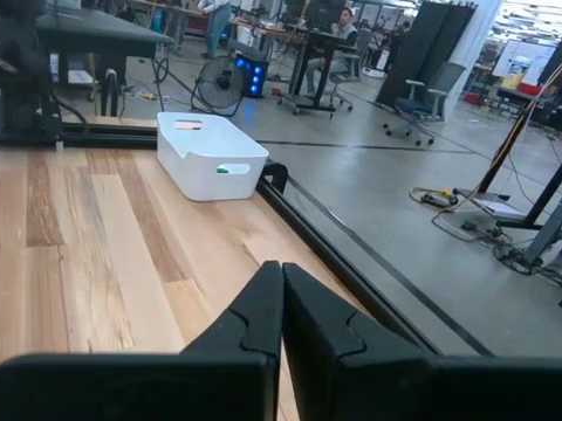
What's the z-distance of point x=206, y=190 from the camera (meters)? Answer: Somewhere near 0.583 m.
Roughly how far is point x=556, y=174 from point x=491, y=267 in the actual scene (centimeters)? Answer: approx 91.1 cm
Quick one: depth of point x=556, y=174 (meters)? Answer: It's 2.913 m away.
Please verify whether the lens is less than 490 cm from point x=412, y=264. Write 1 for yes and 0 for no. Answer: 1
